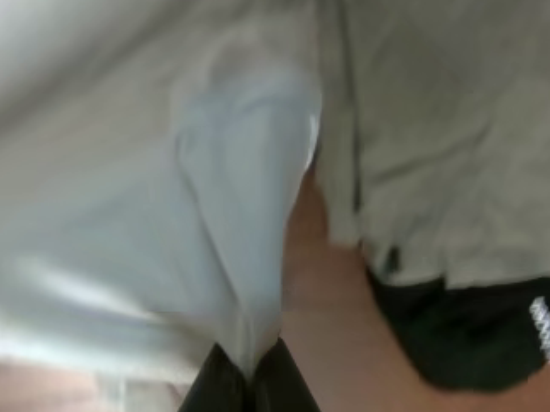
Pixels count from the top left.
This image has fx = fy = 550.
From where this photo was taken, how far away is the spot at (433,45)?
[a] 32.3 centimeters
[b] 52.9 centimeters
[a]
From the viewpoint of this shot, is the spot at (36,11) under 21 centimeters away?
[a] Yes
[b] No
[b]
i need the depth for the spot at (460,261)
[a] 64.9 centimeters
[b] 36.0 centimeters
[b]
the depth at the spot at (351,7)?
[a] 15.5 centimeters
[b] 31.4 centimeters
[b]
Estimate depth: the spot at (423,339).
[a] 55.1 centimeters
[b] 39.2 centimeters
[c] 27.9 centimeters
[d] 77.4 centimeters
[b]
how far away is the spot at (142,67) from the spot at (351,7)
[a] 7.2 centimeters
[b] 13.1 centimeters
[b]
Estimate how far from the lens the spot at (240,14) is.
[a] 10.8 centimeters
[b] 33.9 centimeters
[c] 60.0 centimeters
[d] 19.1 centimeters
[b]
